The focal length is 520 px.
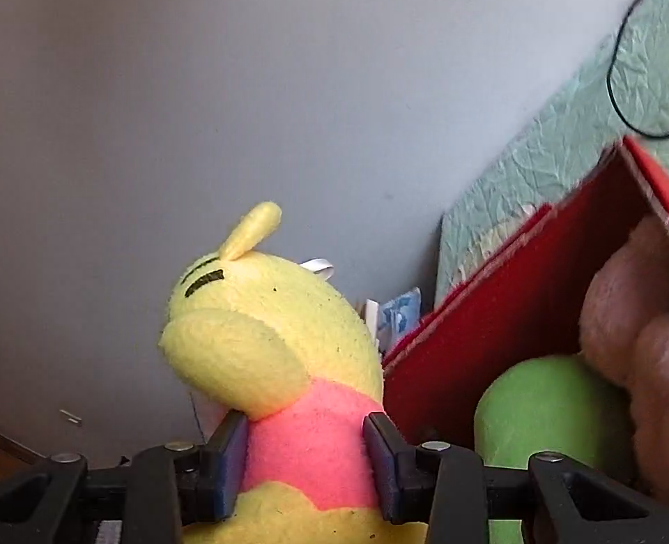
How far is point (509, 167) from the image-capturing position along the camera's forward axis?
580 mm

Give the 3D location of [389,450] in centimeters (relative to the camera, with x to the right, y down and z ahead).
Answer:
(1.2, 3.7, 10.4)

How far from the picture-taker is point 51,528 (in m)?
0.059

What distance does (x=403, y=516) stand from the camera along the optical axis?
0.309 ft

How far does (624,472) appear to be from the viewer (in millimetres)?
184

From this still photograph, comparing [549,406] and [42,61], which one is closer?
[549,406]

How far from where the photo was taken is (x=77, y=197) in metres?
0.824

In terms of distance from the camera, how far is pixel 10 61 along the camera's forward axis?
62.9 centimetres

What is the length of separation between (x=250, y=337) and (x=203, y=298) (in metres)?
0.022

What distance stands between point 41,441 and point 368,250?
1932 mm

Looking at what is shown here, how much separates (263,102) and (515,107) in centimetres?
31.3

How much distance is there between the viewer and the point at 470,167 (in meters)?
0.651

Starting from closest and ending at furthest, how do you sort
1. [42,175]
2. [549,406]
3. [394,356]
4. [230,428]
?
[230,428] < [549,406] < [394,356] < [42,175]

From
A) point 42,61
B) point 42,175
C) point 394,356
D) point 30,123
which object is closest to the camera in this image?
point 394,356

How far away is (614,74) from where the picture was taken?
0.437m

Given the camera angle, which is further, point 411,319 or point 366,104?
point 411,319

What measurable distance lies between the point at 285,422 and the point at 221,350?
24 millimetres

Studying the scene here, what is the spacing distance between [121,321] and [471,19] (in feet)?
3.012

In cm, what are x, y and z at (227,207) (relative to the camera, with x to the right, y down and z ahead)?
(-16.3, -9.9, 78.1)

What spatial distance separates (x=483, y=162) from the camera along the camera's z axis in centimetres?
64.1

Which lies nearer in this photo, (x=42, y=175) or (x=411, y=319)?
(x=411, y=319)

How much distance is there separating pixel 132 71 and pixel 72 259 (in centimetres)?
47.7

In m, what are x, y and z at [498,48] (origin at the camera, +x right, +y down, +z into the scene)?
(0.186, -0.252, 0.529)
